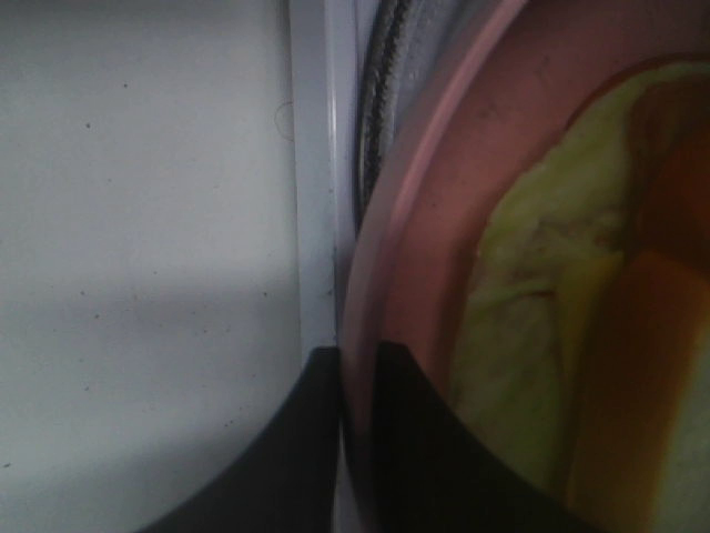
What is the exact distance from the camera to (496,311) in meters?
0.14

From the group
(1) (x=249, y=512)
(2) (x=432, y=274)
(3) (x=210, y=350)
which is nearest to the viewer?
(1) (x=249, y=512)

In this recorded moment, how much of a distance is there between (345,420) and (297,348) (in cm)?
9.2

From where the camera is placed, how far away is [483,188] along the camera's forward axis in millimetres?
136

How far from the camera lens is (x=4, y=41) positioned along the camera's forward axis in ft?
0.51

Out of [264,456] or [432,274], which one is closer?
[264,456]

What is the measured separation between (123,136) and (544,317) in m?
0.13

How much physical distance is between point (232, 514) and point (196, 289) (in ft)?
0.41

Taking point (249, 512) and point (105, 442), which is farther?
point (105, 442)

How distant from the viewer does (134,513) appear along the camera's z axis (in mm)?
174

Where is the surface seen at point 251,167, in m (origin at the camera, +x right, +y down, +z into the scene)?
(-0.035, -0.026, 0.187)

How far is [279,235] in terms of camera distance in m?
0.19

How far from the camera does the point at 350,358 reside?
10.8cm

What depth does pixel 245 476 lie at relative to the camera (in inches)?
2.79

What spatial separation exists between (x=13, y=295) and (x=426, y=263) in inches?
4.62

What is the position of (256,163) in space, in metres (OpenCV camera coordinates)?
(-0.033, -0.028, 0.188)

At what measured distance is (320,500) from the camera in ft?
0.21

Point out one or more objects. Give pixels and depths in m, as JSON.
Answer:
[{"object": "pink plate", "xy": [427, 222], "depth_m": 0.132}, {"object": "sandwich", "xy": [544, 301], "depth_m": 0.139}]
